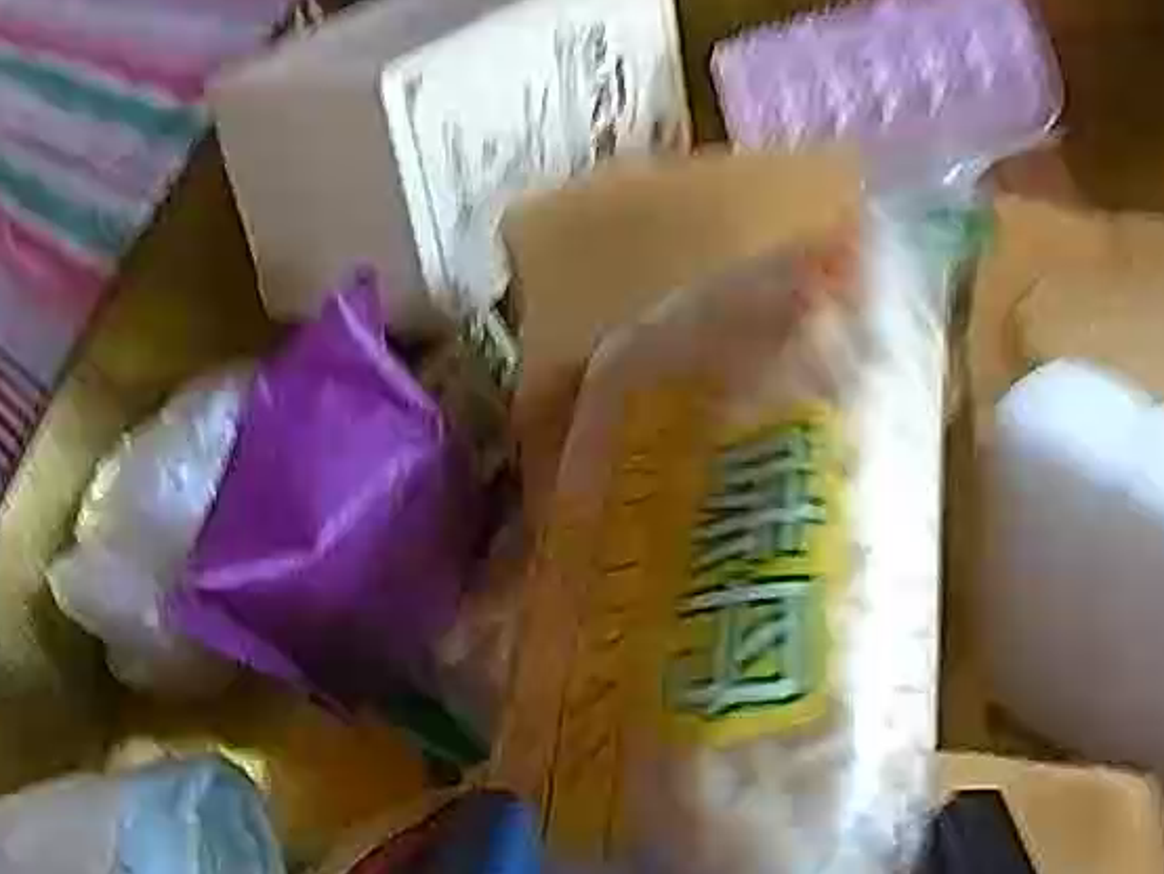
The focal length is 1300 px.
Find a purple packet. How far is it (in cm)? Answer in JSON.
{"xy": [333, 553], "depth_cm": 18.3}
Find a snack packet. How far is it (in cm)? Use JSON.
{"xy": [717, 723], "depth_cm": 11.8}
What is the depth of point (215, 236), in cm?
28.3
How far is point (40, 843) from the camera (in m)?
0.19
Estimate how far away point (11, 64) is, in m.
0.49
